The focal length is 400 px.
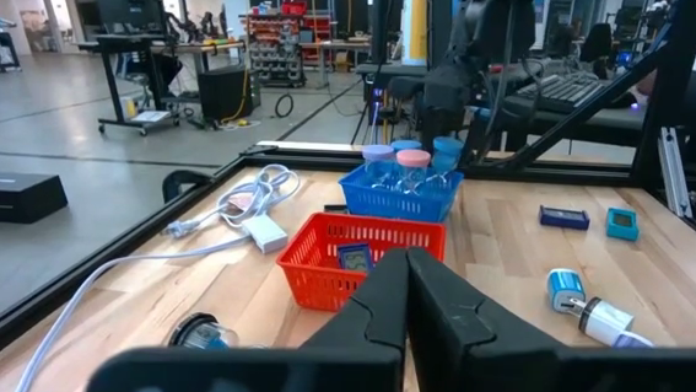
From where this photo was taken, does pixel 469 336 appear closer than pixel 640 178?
Yes

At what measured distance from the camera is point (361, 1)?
473.2cm

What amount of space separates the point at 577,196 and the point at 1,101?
6.45 meters

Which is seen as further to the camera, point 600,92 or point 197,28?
point 197,28

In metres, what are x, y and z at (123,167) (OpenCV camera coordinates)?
(-1.835, -0.232, 3.341)

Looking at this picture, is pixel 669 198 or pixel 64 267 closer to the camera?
pixel 669 198

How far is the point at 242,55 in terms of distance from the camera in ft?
16.23

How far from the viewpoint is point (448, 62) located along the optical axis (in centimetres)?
47.6

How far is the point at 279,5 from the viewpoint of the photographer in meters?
4.73

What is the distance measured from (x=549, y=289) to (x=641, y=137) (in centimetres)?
43.1

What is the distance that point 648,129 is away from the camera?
24.64 inches

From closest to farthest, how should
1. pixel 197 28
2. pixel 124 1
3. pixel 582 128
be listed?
pixel 582 128 < pixel 124 1 < pixel 197 28

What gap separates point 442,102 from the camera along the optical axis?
1.464 feet

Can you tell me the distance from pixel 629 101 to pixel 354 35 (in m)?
4.41

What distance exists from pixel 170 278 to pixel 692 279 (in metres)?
0.58

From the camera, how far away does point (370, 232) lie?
0.45 m

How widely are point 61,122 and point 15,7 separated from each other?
164.1 cm

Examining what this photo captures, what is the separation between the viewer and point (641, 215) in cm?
55.9

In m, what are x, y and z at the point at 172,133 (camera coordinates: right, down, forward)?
(-1.808, -0.648, 4.194)

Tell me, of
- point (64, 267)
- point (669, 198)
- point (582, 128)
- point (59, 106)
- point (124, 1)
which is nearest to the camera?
point (669, 198)

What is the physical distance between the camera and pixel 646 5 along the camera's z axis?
391.5 centimetres

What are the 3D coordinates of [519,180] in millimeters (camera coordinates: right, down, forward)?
(307, -29, 692)

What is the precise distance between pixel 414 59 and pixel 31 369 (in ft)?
3.31
